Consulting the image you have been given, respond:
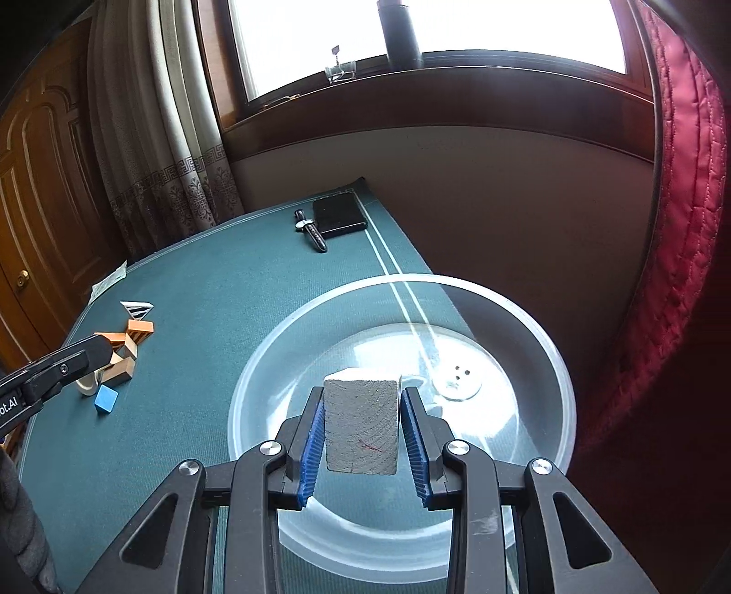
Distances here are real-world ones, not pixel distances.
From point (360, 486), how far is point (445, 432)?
9.6cm

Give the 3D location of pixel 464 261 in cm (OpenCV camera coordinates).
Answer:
(20.7, -12.7, 56.4)

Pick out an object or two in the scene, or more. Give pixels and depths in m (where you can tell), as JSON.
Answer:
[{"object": "pale wooden block", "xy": [361, 422], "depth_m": 0.106}, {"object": "clear round plastic bowl", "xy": [526, 330]}]

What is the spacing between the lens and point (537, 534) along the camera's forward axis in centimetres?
4.5

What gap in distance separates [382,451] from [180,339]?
0.303 metres

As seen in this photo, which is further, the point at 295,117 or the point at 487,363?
the point at 295,117

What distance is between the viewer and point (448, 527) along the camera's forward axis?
4.95 inches

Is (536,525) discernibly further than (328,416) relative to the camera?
No

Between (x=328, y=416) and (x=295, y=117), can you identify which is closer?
(x=328, y=416)

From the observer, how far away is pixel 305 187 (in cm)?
63.9

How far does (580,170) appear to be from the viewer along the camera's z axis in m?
0.317

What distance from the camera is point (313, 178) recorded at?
611 millimetres

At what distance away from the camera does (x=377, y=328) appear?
0.826 ft

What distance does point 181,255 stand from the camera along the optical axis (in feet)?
1.603

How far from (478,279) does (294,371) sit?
481 mm

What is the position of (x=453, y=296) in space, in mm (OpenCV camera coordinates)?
(76, -22, 238)

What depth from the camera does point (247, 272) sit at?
0.372 m

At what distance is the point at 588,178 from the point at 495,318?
1.225 ft
